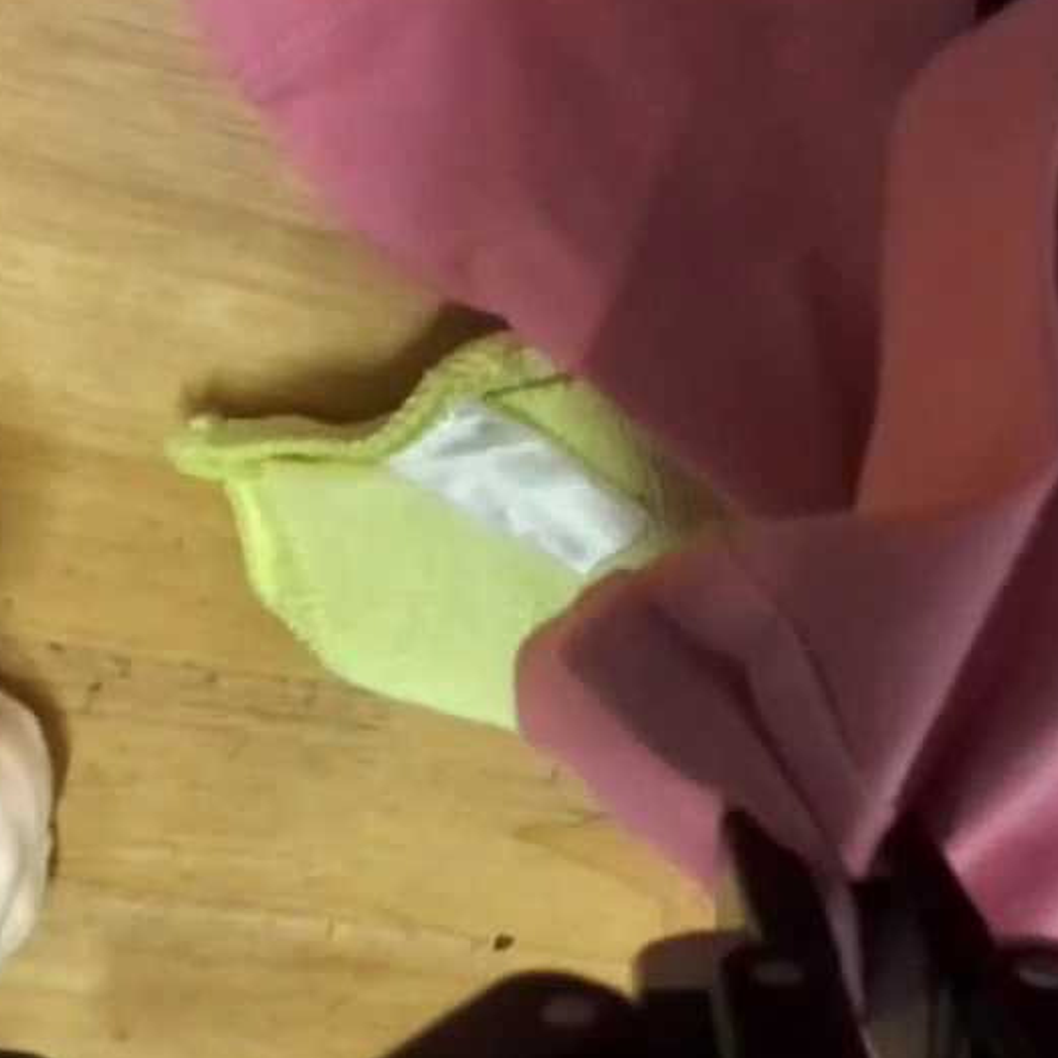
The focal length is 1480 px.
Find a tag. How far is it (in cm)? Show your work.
Position in the image: (483, 459)
Opposite edges: (428, 432), (629, 544)
Apparent span = sqrt((629 - 428)**2 + (544 - 432)**2) = 230 px
Real span ~ 3.9 cm
Depth = focal length * real span / apparent span = 1480 * 3.9 / 230 = 25.1 cm
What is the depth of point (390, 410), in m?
0.254
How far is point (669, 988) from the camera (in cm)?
13.4
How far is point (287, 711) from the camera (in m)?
0.300
